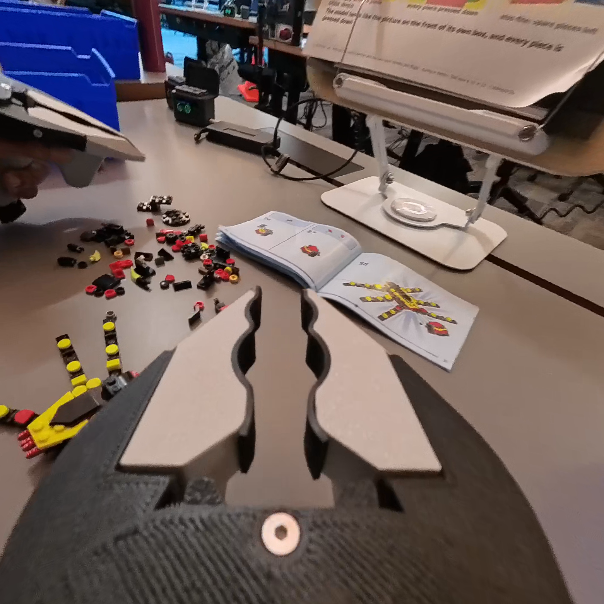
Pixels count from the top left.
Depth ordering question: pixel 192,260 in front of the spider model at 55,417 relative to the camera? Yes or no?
no
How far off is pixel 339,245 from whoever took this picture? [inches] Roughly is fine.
14 in
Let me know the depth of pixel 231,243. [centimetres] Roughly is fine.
34 cm
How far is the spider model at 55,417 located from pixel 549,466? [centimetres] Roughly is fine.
30 cm
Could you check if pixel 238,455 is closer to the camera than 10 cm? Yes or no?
yes
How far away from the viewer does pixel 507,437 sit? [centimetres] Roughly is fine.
22 cm
